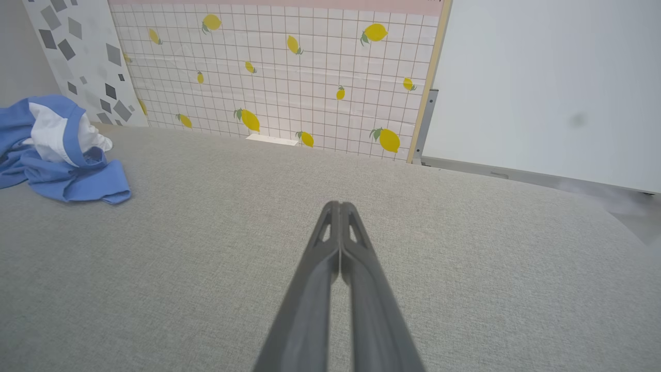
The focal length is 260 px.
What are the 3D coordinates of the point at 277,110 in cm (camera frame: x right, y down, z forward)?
(-22.0, -30.3, 103.8)

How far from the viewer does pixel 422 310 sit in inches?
9.64

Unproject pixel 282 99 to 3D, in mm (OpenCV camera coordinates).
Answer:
(-191, -337, 1008)

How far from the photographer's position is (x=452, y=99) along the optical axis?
3.400ft

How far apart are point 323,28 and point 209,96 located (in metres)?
0.56

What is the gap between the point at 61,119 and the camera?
380mm

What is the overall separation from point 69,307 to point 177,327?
11.7cm

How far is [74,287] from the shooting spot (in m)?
0.25

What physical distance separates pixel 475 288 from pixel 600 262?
0.633ft

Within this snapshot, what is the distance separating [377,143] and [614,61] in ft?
2.85

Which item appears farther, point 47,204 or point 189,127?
point 189,127

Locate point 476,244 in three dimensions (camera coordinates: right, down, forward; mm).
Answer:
(182, 74, 319)

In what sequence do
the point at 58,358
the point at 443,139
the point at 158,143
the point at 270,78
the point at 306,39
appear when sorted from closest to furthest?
the point at 58,358
the point at 158,143
the point at 306,39
the point at 270,78
the point at 443,139

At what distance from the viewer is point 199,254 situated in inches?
11.22

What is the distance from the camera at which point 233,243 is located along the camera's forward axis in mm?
298

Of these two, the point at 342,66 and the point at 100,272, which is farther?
the point at 342,66

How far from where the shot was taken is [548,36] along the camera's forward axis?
85.3 centimetres

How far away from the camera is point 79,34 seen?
105.0 cm

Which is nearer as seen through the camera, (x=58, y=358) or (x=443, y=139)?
(x=58, y=358)

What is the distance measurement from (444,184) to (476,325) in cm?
25.0

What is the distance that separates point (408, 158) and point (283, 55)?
60.4cm

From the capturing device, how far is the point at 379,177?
0.44m

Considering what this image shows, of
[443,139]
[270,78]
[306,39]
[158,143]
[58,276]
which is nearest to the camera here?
[58,276]
